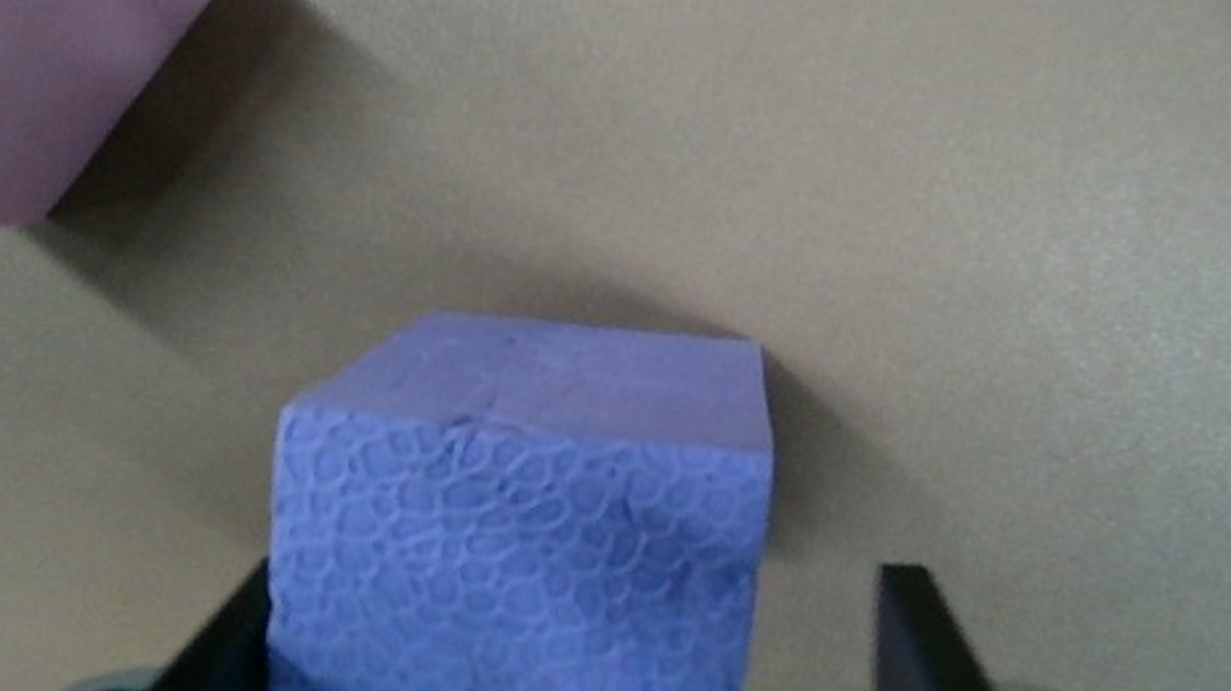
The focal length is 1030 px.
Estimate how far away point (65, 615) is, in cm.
19.1
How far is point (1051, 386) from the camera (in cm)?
17.6
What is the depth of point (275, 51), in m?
0.18
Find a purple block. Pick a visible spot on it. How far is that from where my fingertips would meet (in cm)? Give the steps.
Where the fingertips would meet: at (597, 621), depth ≈ 16.4 cm
Purple block: at (522, 506), depth ≈ 11.8 cm
Forward = object depth − fingertip depth = 11.8 − 16.4 = -4.6 cm
Right of the fingertips ≈ -0.6 cm
Down from the fingertips ≈ -3.1 cm
Straight-line distance = √(forward² + right² + down²) = √((-4.6)² + (-0.6)² + (-3.1)²) = 5.6 cm
